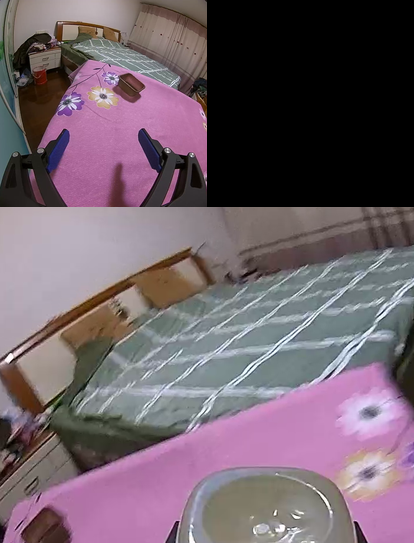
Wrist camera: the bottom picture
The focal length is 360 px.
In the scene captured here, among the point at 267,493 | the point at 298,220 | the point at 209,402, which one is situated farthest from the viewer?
the point at 298,220

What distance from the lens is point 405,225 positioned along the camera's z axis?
2.356 metres

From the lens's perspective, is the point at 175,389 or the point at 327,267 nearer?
the point at 175,389

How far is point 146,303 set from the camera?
2764mm

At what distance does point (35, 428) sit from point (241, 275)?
2.408 m

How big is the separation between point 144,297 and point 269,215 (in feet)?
4.622

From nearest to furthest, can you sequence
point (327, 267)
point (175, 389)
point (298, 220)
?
point (175, 389) → point (327, 267) → point (298, 220)

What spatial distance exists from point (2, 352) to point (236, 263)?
7.686 feet

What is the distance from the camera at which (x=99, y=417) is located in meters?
1.540

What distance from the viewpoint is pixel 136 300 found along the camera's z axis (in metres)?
2.734

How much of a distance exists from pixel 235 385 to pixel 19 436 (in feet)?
4.993

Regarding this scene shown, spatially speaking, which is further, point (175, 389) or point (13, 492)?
point (13, 492)

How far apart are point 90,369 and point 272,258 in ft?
6.893

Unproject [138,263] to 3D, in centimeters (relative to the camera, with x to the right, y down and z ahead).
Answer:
(-57.1, -91.8, 285.5)

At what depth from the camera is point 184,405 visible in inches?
44.71

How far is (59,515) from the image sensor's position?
1.496 ft

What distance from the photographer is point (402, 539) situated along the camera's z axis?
0.721 feet

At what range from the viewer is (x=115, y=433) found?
1386 millimetres

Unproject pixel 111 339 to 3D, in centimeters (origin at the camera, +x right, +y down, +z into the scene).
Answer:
(-60.2, -23.2, 222.7)

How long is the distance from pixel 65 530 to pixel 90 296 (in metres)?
2.401

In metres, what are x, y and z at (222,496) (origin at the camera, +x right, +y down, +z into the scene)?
(0.004, 0.033, 0.096)

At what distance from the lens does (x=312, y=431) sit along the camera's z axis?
0.381m

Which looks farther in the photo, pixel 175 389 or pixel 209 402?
pixel 175 389
